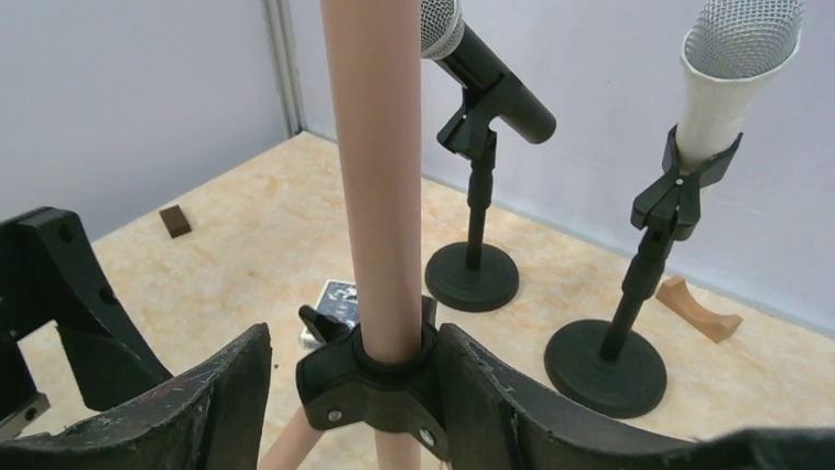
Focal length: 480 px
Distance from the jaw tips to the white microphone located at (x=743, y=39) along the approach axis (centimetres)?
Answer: 14.9 centimetres
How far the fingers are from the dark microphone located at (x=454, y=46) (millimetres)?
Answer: 282 millimetres
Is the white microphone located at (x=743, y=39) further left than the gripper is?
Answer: No
